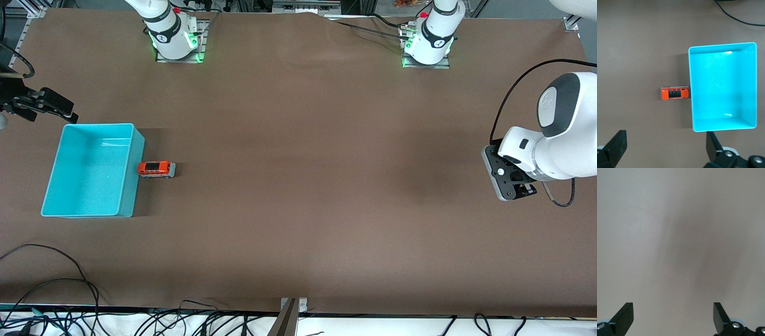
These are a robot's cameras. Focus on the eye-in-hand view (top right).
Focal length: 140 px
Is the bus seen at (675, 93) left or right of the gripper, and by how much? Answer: 0.8 centimeters to the right.
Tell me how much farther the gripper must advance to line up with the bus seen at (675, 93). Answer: Around 38.6 centimeters.
